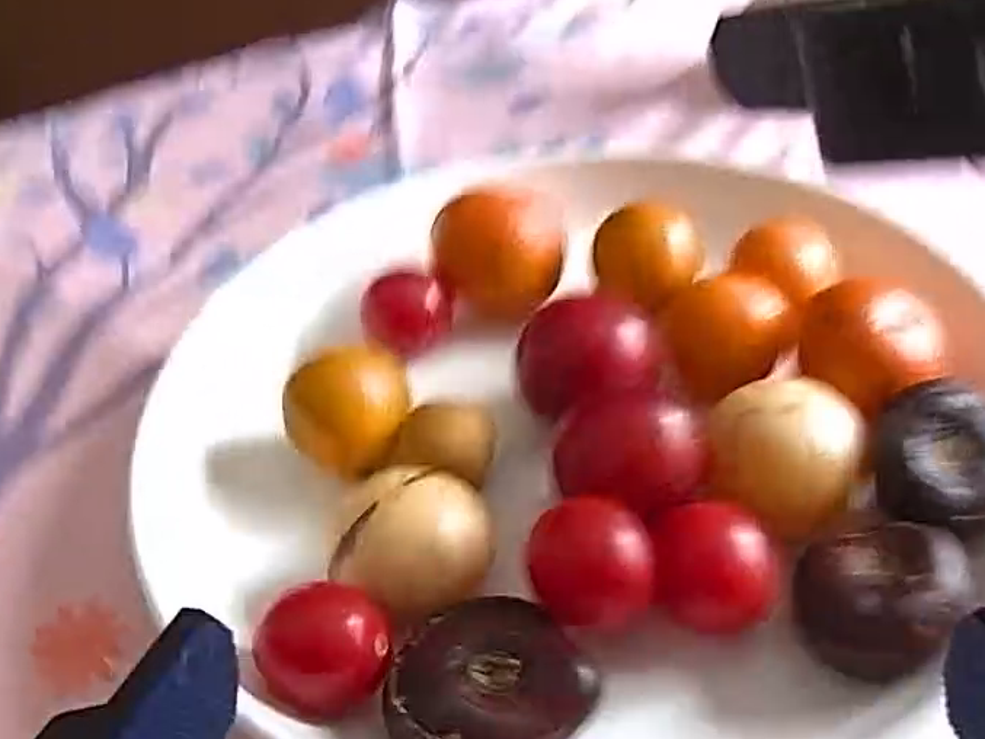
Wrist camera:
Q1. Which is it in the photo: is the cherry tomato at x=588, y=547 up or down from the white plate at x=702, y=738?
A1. Up

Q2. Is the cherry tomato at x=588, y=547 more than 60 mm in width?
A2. No

